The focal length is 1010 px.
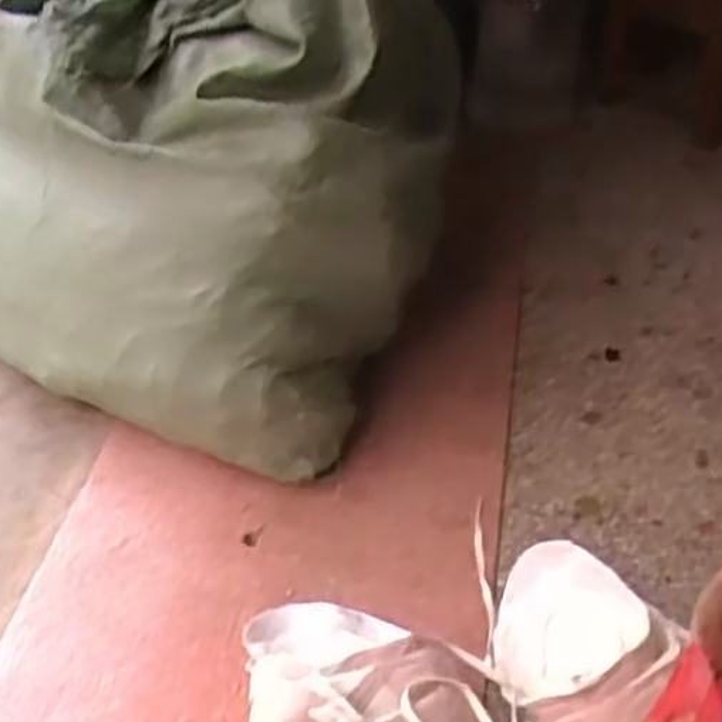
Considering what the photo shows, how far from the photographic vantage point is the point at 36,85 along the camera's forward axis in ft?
3.849

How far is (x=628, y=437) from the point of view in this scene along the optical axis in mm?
1358

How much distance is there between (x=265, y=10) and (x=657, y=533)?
786 millimetres

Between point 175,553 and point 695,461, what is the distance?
687mm

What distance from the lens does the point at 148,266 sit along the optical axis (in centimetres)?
116.1

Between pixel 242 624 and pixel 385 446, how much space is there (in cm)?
32.3

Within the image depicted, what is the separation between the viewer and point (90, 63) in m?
1.199

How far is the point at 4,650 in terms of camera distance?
1072 mm

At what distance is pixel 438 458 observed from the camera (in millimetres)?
1318

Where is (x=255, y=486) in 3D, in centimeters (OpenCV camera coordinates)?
(-12.9, 15.4, 124.2)

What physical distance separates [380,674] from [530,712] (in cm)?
17.0

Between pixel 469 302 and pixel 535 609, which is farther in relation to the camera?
pixel 469 302

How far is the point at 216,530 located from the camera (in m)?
1.173

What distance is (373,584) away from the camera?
1.154 meters

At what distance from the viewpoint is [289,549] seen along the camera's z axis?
3.840 ft

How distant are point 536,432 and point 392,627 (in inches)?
14.72

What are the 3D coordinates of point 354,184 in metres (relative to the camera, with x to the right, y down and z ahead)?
(-0.008, -0.215, 1.218)

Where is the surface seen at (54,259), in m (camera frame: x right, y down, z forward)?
(-0.365, -0.121, 1.206)

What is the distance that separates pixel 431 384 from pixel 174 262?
0.421 m

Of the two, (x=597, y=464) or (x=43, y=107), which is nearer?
(x=43, y=107)

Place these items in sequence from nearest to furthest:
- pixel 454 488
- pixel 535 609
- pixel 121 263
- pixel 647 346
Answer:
pixel 535 609
pixel 121 263
pixel 454 488
pixel 647 346

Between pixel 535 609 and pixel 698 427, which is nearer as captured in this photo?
pixel 535 609

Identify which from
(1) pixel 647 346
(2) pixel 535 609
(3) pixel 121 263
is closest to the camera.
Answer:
(2) pixel 535 609
